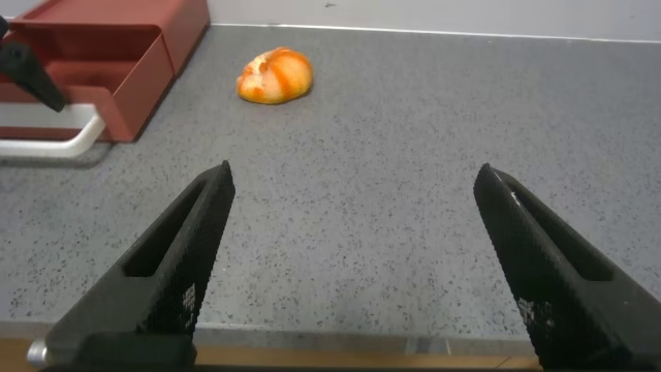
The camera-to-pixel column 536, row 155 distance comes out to 39 centimetres.
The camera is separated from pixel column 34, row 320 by 25 centimetres.
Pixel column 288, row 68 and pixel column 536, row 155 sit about 32 centimetres from each other.
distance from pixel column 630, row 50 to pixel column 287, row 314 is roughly 75 centimetres
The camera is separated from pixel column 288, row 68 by 43 centimetres.
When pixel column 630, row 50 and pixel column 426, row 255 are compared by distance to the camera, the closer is pixel column 426, row 255.
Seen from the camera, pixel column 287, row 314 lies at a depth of 25 centimetres.
